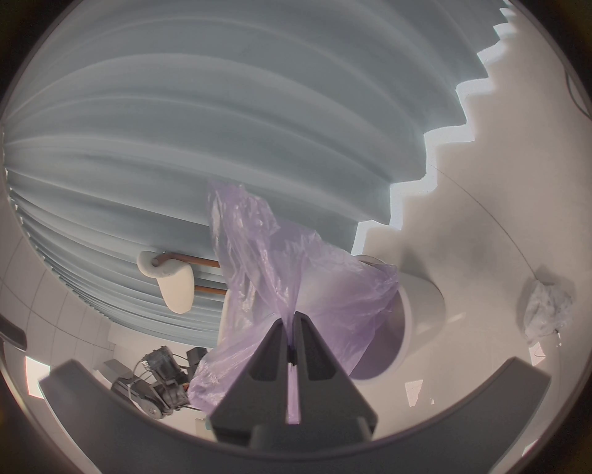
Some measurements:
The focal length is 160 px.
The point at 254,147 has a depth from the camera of 11.9 inches.
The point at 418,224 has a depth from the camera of 14.2 inches.
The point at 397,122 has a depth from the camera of 10.7 inches.
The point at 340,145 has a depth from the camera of 13.4 inches.
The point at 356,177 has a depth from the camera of 15.2 inches.
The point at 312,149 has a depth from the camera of 13.4 inches.
